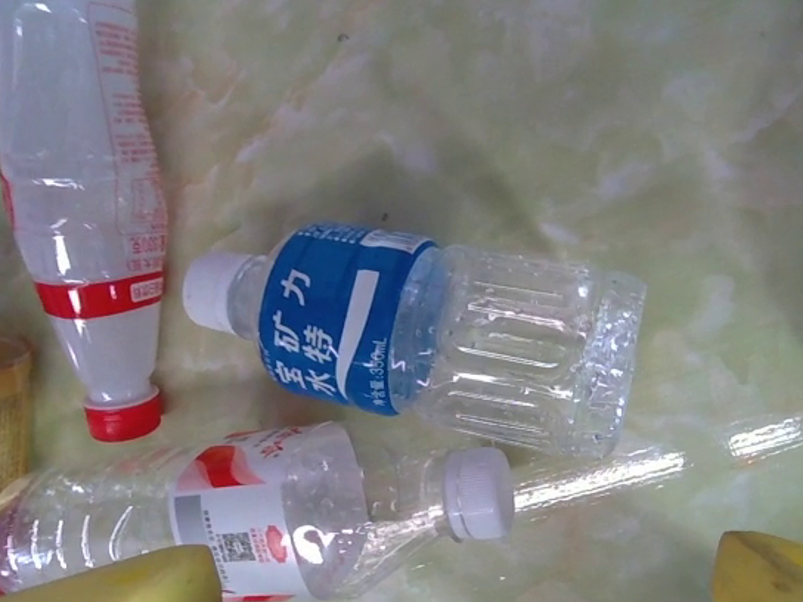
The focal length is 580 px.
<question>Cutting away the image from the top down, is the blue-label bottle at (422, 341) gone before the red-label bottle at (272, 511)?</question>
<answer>yes</answer>
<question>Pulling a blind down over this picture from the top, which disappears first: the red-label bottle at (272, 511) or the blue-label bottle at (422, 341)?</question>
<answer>the blue-label bottle</answer>
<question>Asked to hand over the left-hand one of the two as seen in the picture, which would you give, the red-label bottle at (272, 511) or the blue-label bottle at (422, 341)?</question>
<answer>the red-label bottle</answer>
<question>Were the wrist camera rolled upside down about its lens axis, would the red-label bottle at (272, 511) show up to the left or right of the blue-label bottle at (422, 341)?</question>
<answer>right</answer>
